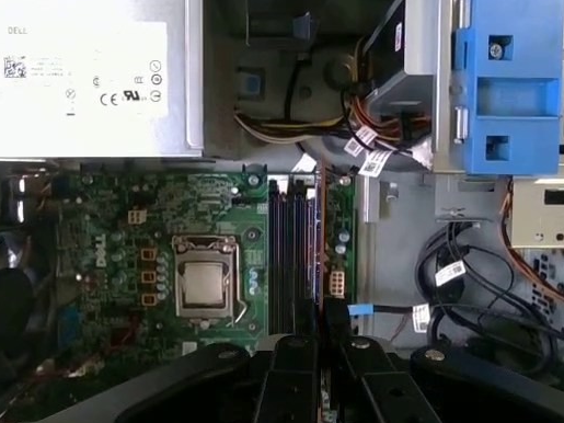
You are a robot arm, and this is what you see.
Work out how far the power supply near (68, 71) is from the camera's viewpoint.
About 19.5 cm
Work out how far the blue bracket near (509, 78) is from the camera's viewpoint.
About 18.3 cm
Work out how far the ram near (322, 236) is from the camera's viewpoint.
About 33.8 cm
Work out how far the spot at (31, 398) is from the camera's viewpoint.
About 31.3 cm
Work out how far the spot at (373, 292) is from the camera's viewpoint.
About 36.8 cm
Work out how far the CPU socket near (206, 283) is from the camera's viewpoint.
About 34.6 cm
